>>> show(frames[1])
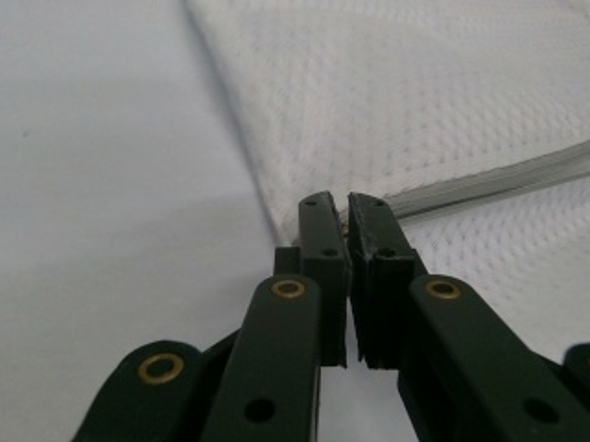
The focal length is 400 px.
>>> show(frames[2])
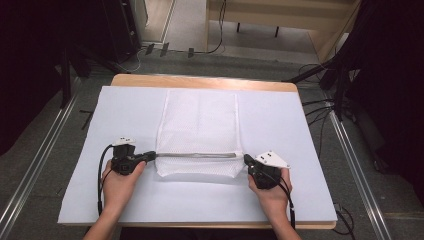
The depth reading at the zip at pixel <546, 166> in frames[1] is 17.9 centimetres.
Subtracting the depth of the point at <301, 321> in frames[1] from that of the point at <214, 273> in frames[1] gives 6.3 centimetres.
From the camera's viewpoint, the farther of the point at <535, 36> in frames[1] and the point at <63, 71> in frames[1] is the point at <535, 36> in frames[1].
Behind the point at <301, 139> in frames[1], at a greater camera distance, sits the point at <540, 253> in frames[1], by 2.4 centimetres.
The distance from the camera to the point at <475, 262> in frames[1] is 14.9 centimetres.
